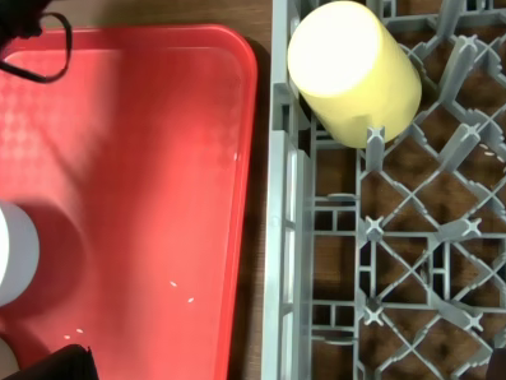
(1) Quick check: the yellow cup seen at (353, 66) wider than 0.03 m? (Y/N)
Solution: Y.
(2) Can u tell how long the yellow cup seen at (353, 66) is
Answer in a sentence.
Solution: It measures roughly 0.100 m.
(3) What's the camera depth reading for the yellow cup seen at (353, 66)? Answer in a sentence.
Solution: I'd estimate 0.233 m.
